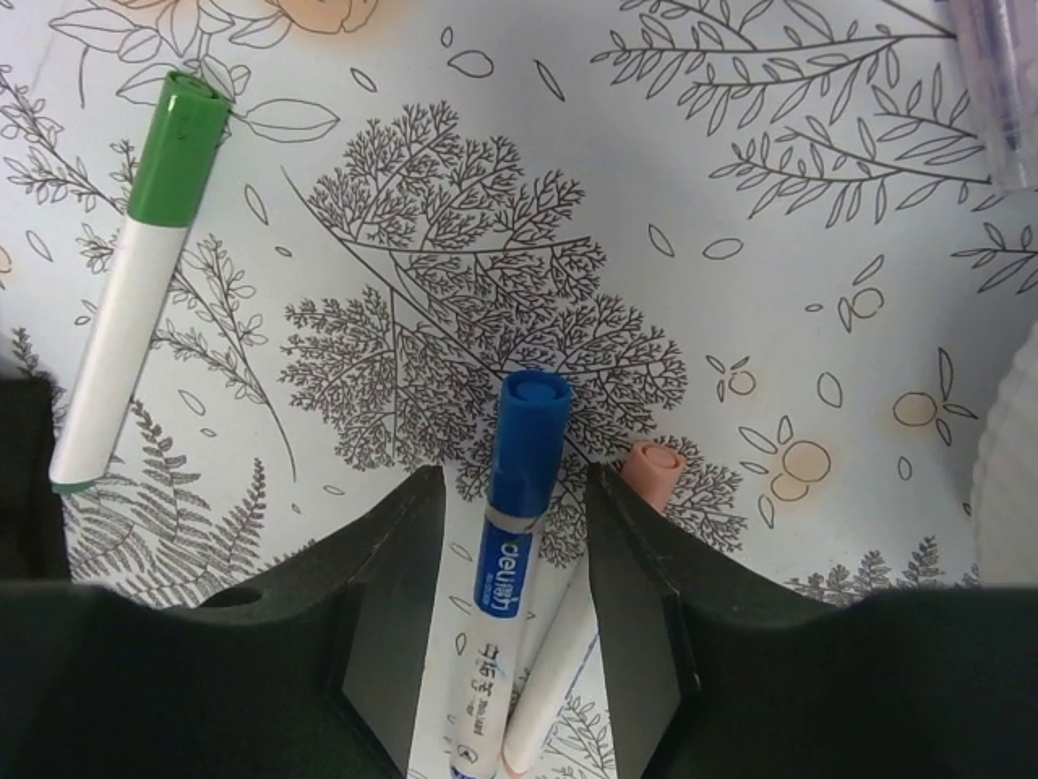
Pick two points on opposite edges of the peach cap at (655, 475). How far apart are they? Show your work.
True span ≈ 1.2 cm
Endpoints: (624, 462), (675, 484)
Apparent span = √((675 - 624)² + (484 - 462)²) = 56 px
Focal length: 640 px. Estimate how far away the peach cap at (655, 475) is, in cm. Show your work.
Depth = focal length · true span / apparent span = 640 · 1.2 / 56 = 13.7 cm
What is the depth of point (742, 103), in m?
0.114
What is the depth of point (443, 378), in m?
0.150
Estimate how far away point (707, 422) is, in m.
0.142
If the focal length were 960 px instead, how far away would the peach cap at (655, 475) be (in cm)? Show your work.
Depth = focal length · true span / apparent span = 960 · 1.2 / 56 = 20.6 cm
